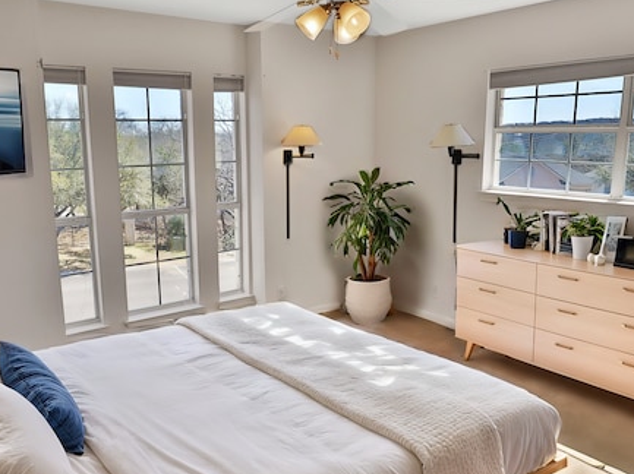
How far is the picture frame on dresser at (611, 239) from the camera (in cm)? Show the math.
Edge pixels: (618, 216), (607, 262)
Real span: about 27.9 cm
Apparent span = sqrt((618 - 607)^2 + (262 - 216)^2) = 47 px
Focal length: about 570 px
Depth = focal length * real span / apparent span = 570 * 27.9 / 47 = 338.4 cm
